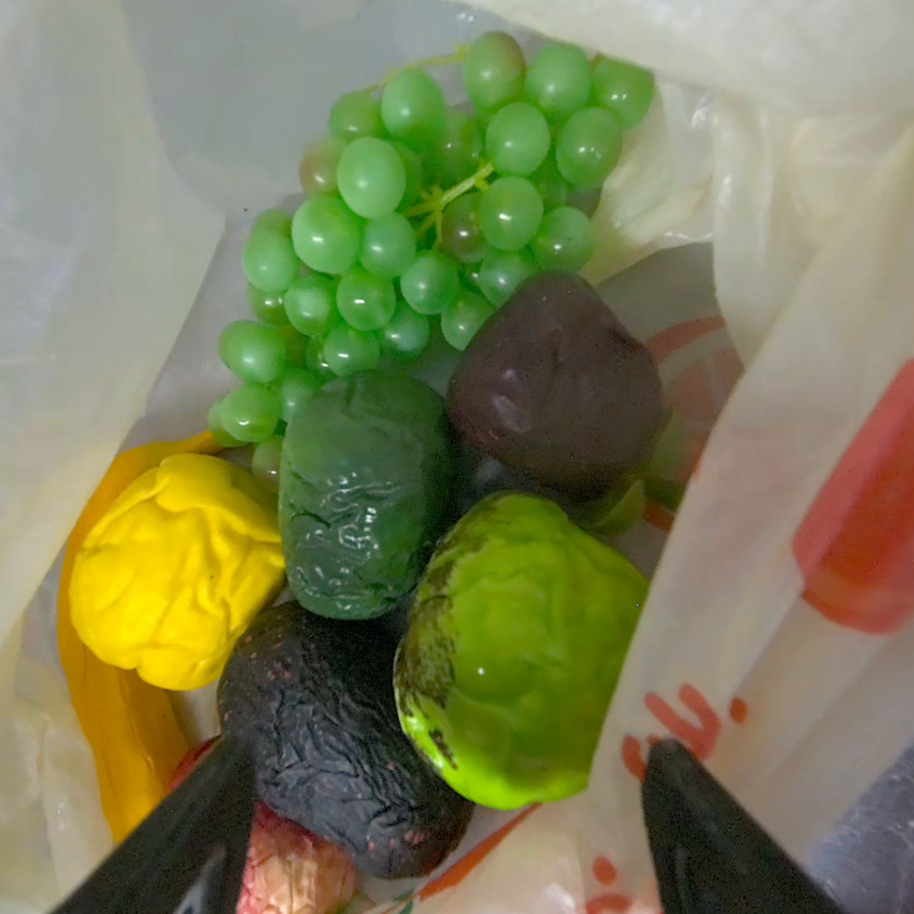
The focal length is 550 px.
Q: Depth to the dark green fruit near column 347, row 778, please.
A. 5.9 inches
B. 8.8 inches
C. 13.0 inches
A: A
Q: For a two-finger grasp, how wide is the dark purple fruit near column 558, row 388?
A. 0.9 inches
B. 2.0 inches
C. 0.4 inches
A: B
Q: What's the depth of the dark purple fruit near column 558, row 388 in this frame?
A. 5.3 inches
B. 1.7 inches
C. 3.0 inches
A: A
